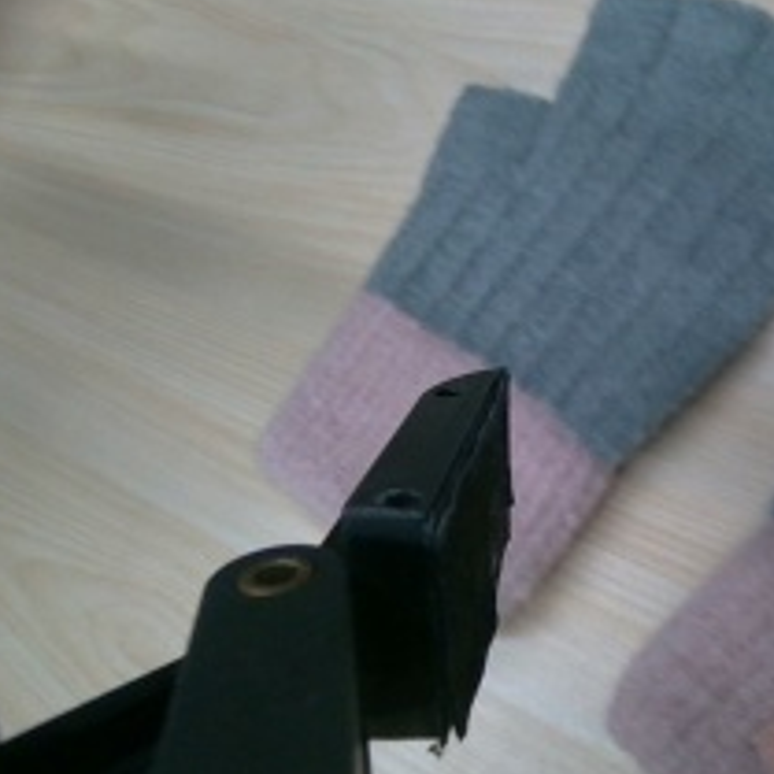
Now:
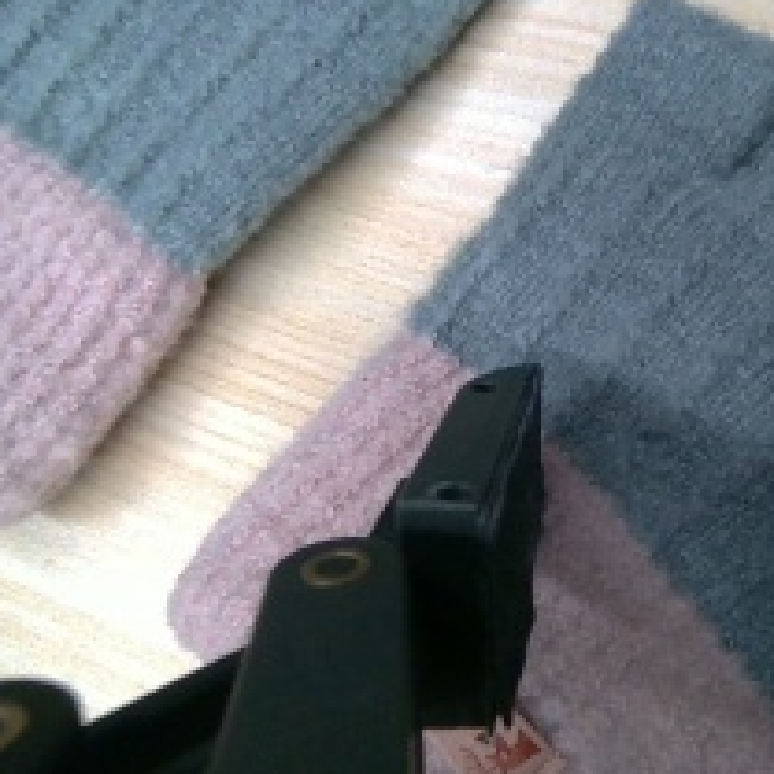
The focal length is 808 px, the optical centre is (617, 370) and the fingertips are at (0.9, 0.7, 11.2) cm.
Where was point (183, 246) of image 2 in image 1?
[605, 448]
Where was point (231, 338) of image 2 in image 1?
[636, 515]
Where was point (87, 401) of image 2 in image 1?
[536, 558]
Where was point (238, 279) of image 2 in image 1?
[641, 470]
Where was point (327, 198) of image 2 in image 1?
[705, 409]
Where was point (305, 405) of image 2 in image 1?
[699, 573]
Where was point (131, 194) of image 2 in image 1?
[566, 408]
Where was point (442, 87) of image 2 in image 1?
out of view
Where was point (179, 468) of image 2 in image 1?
[604, 614]
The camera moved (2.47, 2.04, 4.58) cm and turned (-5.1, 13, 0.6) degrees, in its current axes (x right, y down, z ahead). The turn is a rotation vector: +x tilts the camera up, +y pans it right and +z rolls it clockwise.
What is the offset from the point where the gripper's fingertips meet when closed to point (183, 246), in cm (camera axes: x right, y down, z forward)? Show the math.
In image 1: (605, 448)
Lens distortion: small
With the camera's turn undone = (605, 448) rotated by (5.1, -13, -0.6) degrees = (419, 378)
Shift in x = 419 − 183 = 236 px
Pixels from centre = 419 − 617 = -198 px
Depth = (focal length × move right − pixels from centre × move ahead) / shift = (808 × 2.47 − (-198) × 4.58) / 236 = (1995.76 − (-906.84)) / 236 = 2902.6 / 236 = 12.3 cm
Right of the camera = (x − centre x) × depth / focal length = (183 − 617) × 12.3 / 808 = -6.6 cm
Down from the camera = (y − centre y) × depth / focal length = (246 − 370) × 12.3 / 808 = -1.9 cm
Offset = (right, down, depth) − fingertips = (-6.6, -1.9, 12.3) − (0.9, 0.7, 11.2) = (-7.5, -2.6, 1.1) cm
Between the fingers? no
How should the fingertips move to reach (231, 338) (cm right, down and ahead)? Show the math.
In image 1: (636, 515)
Lens distortion: small
With the camera's turn undone = (636, 515) rotated by (5.1, -13, -0.6) degrees = (452, 444)
Shift in x = 452 − 231 = 221 px
Pixels from centre = 452 − 617 = -165 px
Depth = (focal length × move right − pixels from centre × move ahead) / shift = (808 × 2.47 − (-165) × 4.58) / 221 = (1995.76 − (-755.7)) / 221 = 2751.46 / 221 = 12.5 cm
Right of the camera = (x − centre x) × depth / focal length = (231 − 617) × 12.5 / 808 = -6.0 cm
Down from the camera = (y − centre y) × depth / focal length = (338 − 370) × 12.5 / 808 = -0.5 cm
Offset = (right, down, depth) − fingertips = (-6.0, -0.5, 12.5) − (0.9, 0.7, 11.2) = (-6.9, -1.2, 1.3) cm
Between the fingers? no
